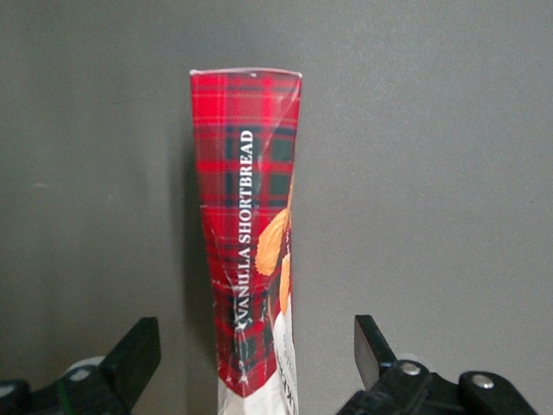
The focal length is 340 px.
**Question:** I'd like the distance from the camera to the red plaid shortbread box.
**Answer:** 117 mm.

